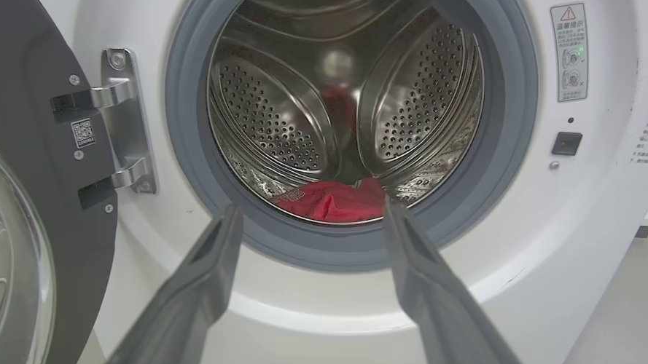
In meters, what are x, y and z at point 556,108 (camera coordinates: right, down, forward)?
(0.208, -0.066, 0.325)

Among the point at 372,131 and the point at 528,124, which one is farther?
the point at 372,131

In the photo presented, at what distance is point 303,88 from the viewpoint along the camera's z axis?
68.7cm

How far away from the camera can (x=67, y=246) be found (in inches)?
11.20

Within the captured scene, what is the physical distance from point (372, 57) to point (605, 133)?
0.42 m

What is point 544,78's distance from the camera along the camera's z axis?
31.5cm

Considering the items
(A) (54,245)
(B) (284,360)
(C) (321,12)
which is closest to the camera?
(A) (54,245)

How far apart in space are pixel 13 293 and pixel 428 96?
2.197 feet

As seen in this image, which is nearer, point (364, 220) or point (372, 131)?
point (364, 220)

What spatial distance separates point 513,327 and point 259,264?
1.017 ft

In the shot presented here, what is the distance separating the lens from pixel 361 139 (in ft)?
2.42

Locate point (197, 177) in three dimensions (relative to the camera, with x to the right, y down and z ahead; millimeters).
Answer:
(-128, -5, 365)

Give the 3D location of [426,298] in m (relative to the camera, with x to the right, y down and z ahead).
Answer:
(0.021, 0.024, 0.074)

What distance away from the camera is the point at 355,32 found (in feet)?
2.09

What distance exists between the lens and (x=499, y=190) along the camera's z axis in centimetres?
36.3

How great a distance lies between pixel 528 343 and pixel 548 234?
158mm

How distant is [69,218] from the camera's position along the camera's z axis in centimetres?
28.2

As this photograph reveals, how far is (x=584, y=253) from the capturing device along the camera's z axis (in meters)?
0.37

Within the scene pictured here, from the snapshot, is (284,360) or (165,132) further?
(284,360)

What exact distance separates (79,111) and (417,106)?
22.75 inches

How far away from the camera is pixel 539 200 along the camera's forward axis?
367mm

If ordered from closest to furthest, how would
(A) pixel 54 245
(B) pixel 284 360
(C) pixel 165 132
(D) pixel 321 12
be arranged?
(A) pixel 54 245
(C) pixel 165 132
(B) pixel 284 360
(D) pixel 321 12

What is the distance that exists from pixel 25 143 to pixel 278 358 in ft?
1.21
